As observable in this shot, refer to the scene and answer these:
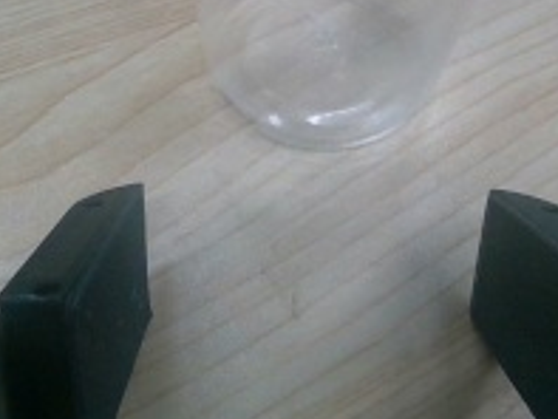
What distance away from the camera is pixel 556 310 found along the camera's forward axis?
7.6 cm

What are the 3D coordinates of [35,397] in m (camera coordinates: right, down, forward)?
(-0.026, 0.020, 0.066)

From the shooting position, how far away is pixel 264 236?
115 mm

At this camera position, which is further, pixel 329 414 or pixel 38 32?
pixel 38 32

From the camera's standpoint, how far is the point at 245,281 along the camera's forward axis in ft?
0.363

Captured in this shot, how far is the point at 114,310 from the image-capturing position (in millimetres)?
78

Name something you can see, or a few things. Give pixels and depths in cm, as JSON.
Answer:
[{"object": "cup", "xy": [338, 32], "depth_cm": 10.1}]

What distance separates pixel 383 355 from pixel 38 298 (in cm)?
6.2

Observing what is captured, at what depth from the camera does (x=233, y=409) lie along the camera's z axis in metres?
0.100

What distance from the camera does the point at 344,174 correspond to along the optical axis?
0.403 feet

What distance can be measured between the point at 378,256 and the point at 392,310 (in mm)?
11

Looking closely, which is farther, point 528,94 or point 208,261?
point 528,94

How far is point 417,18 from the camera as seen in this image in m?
0.100

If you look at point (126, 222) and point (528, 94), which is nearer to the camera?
point (126, 222)

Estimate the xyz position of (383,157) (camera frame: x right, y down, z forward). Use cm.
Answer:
(2.1, -1.1, 12.5)

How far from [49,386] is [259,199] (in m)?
0.061

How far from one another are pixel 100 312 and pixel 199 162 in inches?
2.17

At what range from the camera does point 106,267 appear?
75 millimetres
